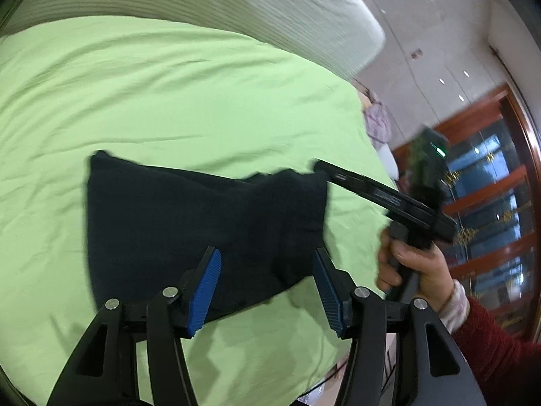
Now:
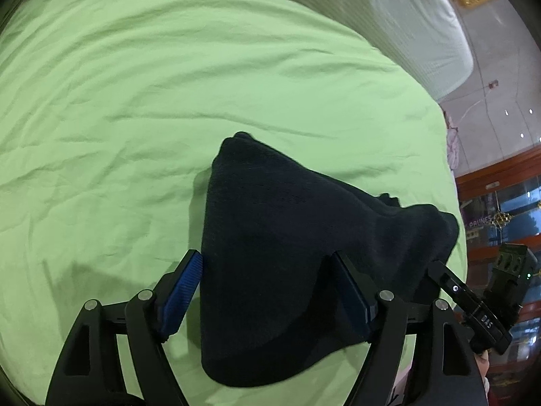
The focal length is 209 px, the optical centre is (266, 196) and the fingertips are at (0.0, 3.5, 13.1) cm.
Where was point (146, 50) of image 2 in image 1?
[51, 100]
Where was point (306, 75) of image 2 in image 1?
[179, 86]
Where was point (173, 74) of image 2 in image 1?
[68, 116]
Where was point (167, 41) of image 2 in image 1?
[65, 89]
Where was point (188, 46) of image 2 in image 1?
[79, 89]
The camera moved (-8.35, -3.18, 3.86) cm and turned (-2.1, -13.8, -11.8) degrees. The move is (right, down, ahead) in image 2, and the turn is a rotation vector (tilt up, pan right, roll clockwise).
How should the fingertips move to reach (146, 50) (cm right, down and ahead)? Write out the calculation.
In image 1: (51, 100)
Lens distortion: too large to triangulate
Depth by eye ≈ 13.8 cm
Right of the camera ≈ -11.4 cm
Down from the camera ≈ -13.9 cm
From the fingertips = (right, down, depth) - fingertips = (-11.4, -13.9, 13.8) - (0.0, 3.5, 13.1) = (-11.4, -17.4, 0.7) cm
Is that point where the fingertips would close? no
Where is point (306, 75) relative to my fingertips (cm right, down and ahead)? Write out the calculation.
In image 1: (179, 86)
Lens distortion: too large to triangulate
Depth by eye ≈ 23.7 cm
Right of the camera ≈ 5.3 cm
Down from the camera ≈ -15.8 cm
From the fingertips = (right, down, depth) - fingertips = (5.3, -15.8, 23.7) - (0.0, 3.5, 13.1) = (5.3, -19.3, 10.6) cm
Is that point where the fingertips would close? no
